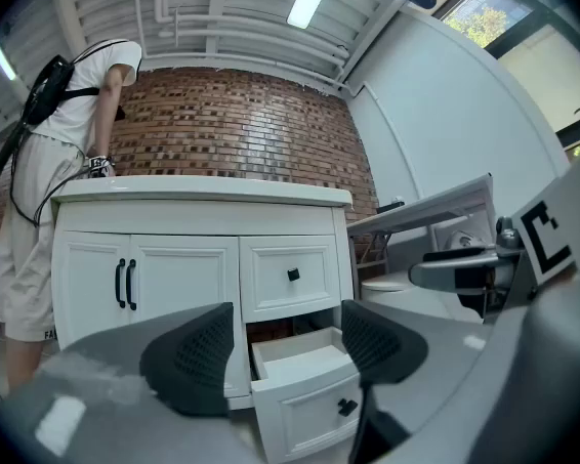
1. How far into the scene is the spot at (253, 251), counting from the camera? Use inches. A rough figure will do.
Roughly 15 in.
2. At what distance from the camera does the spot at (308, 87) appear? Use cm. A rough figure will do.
Roughly 125 cm.
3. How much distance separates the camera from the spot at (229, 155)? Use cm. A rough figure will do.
Roughly 86 cm.
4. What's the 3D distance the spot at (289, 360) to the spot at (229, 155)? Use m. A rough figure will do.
Roughly 1.05 m.
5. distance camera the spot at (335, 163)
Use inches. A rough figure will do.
Roughly 44 in.
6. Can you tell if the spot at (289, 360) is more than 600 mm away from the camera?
No.
